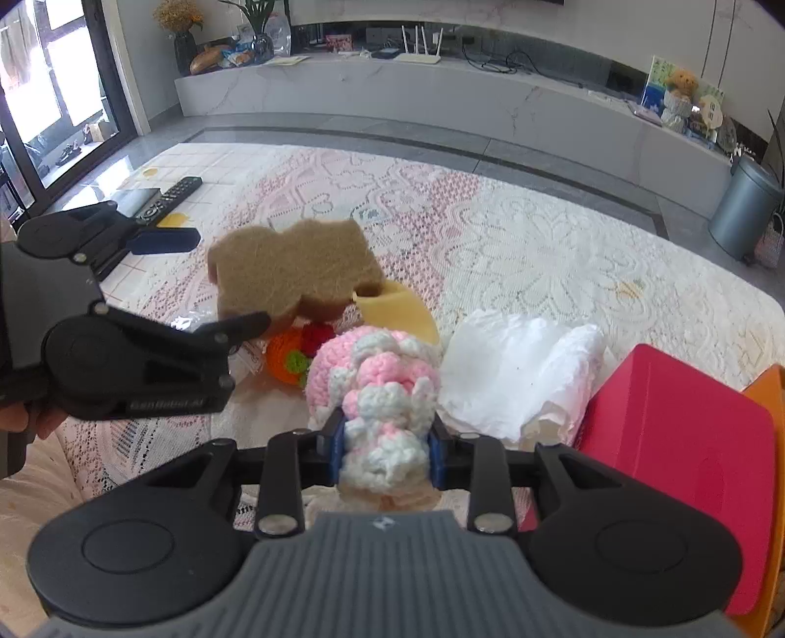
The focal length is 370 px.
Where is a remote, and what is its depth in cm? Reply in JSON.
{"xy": [172, 194], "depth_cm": 45.1}
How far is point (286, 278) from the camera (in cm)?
23.2
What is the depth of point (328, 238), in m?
0.259
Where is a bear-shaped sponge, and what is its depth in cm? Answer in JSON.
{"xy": [295, 275], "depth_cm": 23.5}
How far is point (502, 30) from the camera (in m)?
1.183
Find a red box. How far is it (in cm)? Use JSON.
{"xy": [687, 417], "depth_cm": 12.6}
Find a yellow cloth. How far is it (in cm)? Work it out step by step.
Position in the image: (398, 309)
Opposite edges: (354, 294), (433, 319)
Apparent size = sqrt((433 - 354)^2 + (319 - 294)^2) = 83 px
Actual size ≈ 6.2 cm
Depth = focal length * actual size / apparent size = 370 * 6.2 / 83 = 27.6 cm
